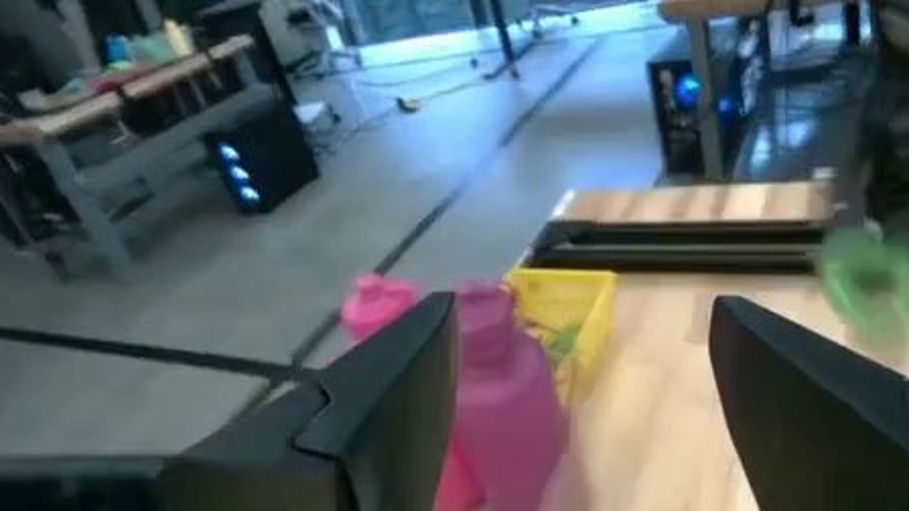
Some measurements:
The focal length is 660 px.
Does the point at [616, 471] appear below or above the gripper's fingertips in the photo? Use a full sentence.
The point at [616, 471] appears below the gripper's fingertips in the photo.
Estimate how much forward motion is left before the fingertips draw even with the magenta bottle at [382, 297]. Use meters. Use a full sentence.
Along where the gripper points, the separation between its tips and the magenta bottle at [382, 297] is 0.286 m.
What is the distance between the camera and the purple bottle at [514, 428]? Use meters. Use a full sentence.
The purple bottle at [514, 428] is at a depth of 0.406 m.
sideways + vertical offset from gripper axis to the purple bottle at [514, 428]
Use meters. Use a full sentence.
Aligning the claw with the purple bottle at [514, 428] in the gripper's own frame takes 0.023 m left and 0.211 m down.
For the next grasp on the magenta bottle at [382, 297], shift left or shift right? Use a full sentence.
The magenta bottle at [382, 297] is positioned to the gripper's left.
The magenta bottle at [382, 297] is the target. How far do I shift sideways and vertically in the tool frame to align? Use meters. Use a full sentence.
To line the gripper up with the magenta bottle at [382, 297] in its own frame, it should move 0.110 m left and 0.145 m down.
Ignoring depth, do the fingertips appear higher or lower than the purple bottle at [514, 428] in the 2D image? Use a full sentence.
The fingertips are higher in the 2D image.
